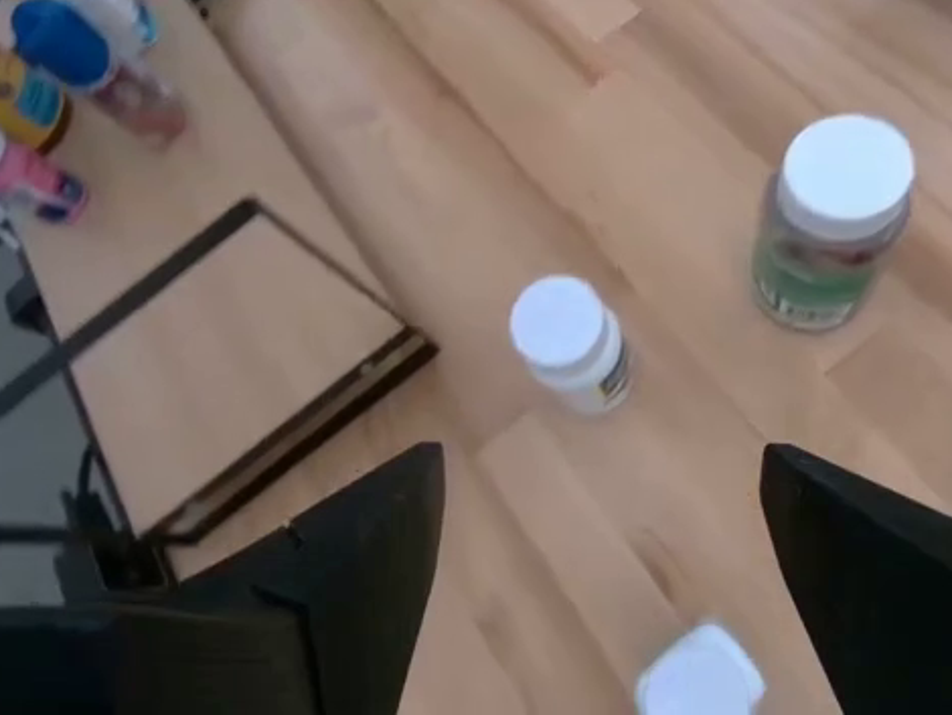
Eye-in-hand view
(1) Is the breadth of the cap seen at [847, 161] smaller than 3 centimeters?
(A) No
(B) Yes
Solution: A
